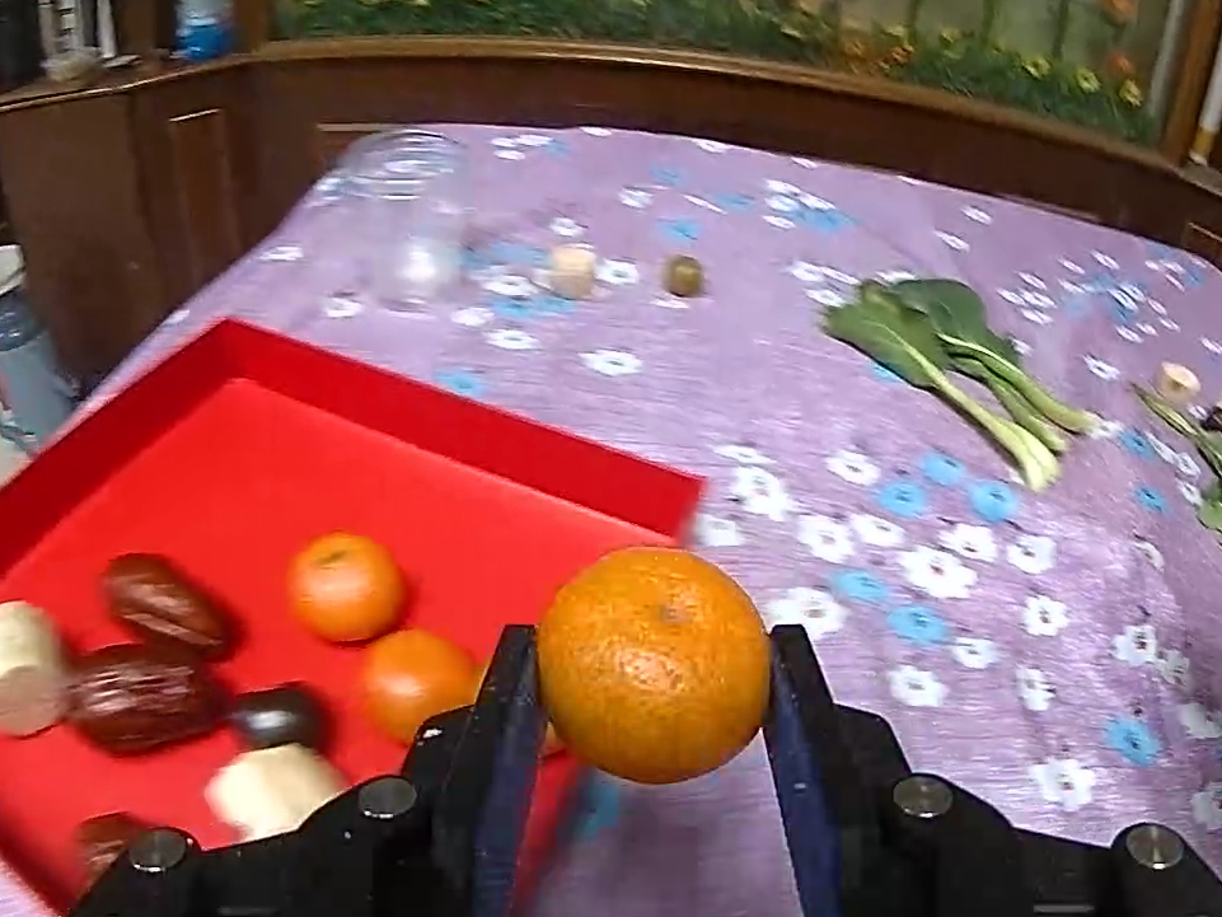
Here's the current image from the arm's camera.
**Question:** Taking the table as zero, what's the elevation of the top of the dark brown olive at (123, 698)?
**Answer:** It reaches 0.034 m.

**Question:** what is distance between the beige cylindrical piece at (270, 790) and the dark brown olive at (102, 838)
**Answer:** About 0.052 m, straight-line.

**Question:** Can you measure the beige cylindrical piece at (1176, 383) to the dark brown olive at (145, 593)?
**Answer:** roughly 0.564 m

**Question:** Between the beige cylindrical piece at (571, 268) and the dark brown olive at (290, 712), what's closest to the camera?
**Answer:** Should be the dark brown olive.

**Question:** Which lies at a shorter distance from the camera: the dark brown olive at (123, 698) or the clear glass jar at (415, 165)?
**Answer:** That would be the dark brown olive.

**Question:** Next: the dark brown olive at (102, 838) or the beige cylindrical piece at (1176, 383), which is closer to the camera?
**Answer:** The dark brown olive, by the look of it.

